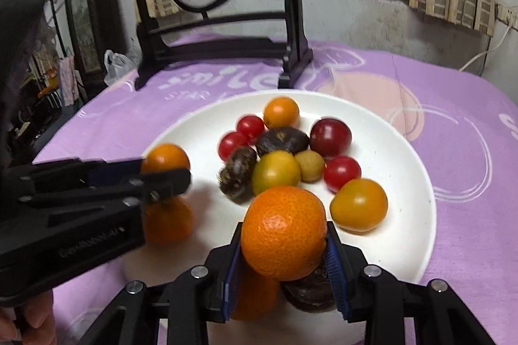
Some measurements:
Q1. Which of the small orange fruit at <285, 225> or the red tomato at <340, 170> survives longer if the picture is cropped downward from its top?
A1. The small orange fruit.

Q2. If I push the red tomato at <340, 170> from its left side, will it move toward the centre or away from the centre of the photo?
A2. Away from the centre.

Q3. A horizontal line sweeps down the photo from the top edge. Which of the dark brown fruit at <291, 140> or the small orange fruit at <285, 225> does it touch first?
A3. The dark brown fruit.

Q4. Would it be wrong to say the red tomato at <340, 170> is in the right half of the picture?
A4. No.

